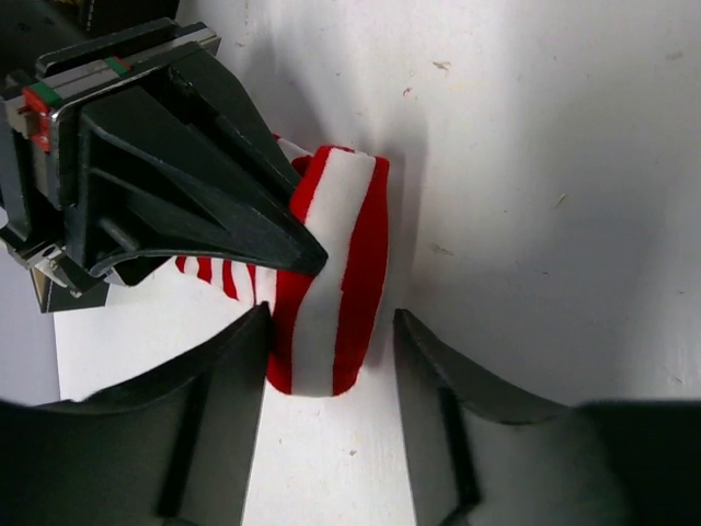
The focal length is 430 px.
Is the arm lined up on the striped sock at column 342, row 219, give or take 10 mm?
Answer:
No.
